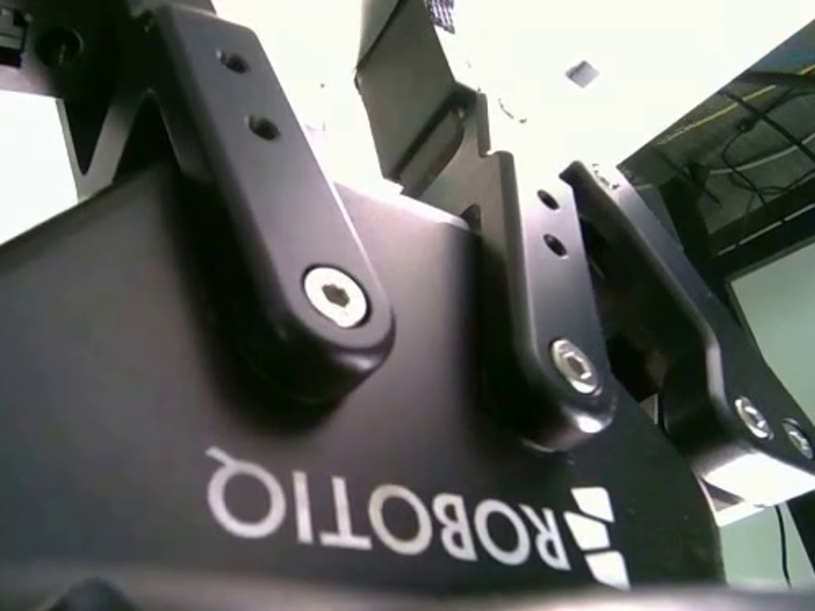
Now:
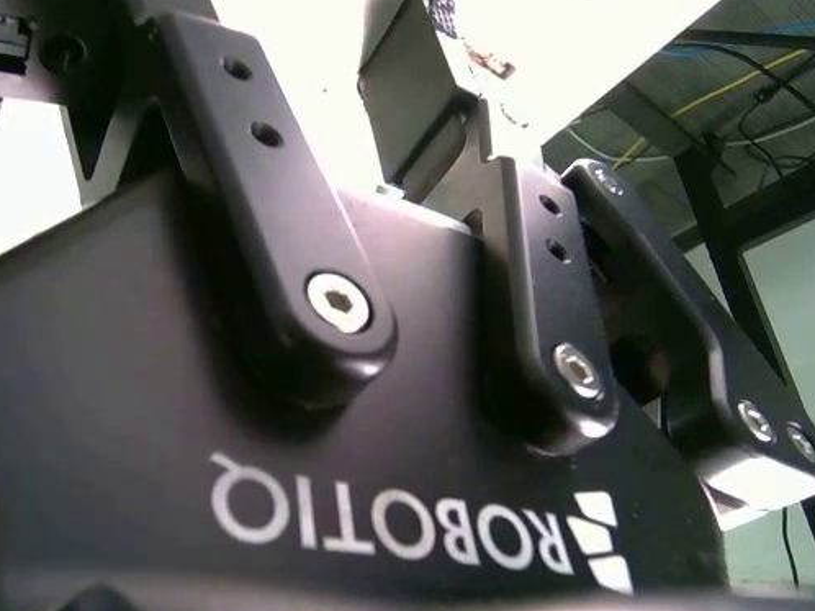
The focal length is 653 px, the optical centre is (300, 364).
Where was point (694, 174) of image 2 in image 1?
[680, 203]
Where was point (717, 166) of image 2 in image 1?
[702, 195]
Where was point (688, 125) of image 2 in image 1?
[671, 154]
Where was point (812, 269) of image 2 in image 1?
[801, 296]
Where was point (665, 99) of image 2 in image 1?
hidden
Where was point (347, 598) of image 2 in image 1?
moved
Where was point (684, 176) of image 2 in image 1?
[670, 205]
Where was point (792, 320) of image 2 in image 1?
[784, 347]
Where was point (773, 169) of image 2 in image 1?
[756, 196]
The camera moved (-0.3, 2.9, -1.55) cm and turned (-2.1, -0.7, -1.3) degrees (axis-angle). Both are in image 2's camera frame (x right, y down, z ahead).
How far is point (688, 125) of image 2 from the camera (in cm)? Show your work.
In image 1: (671, 154)
Lens distortion: small
Without the rotation = (671, 154) rotated by (2.1, 0.7, 1.3) degrees = (691, 134)
Shift in y = 134 - 125 = 9 px, too small to triangulate
Depth by eye ≈ 131.2 cm
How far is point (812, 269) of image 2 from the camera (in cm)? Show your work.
In image 1: (801, 296)
Lens distortion: too large to triangulate
Depth by eye ≈ 122.8 cm
